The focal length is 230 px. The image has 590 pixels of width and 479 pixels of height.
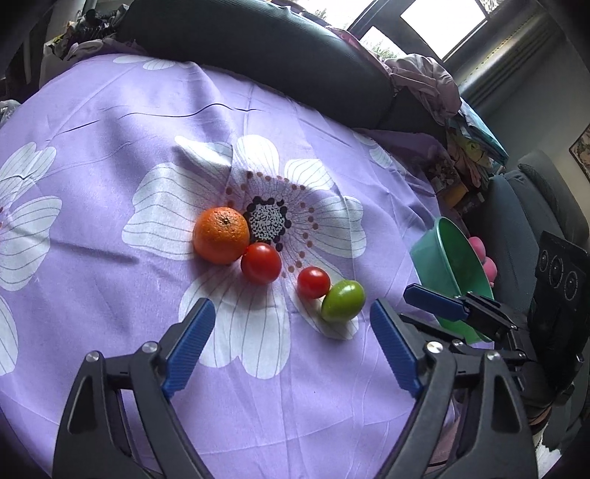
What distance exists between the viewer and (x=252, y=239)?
0.621 feet

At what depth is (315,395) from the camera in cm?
14.0

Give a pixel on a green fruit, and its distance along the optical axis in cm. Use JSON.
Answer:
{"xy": [343, 300], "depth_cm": 17.6}

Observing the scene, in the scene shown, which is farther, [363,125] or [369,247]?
[363,125]

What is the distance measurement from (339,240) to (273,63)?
432 millimetres

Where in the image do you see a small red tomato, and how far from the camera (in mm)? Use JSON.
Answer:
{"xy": [313, 282], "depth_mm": 181}

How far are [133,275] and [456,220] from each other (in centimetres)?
91.1

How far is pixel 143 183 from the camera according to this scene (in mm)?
135

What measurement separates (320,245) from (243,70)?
431 mm

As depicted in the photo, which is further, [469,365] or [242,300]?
[242,300]

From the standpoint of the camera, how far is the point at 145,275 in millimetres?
107

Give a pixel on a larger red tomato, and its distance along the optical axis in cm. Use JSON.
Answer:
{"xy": [261, 262], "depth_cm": 16.1}

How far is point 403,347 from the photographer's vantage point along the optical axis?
74 mm

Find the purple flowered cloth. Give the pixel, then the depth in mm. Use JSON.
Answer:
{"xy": [110, 184], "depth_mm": 130}

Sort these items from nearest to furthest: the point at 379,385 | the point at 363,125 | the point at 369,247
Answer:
1. the point at 379,385
2. the point at 369,247
3. the point at 363,125

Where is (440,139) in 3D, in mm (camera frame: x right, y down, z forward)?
(487, -340, 590)

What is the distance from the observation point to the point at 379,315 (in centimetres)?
10.2

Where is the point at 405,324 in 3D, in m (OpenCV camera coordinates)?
(0.048, 0.037, 0.087)

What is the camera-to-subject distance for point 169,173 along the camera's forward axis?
0.488 feet

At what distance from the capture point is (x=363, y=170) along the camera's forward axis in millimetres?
384

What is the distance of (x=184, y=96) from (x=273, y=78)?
0.253 metres
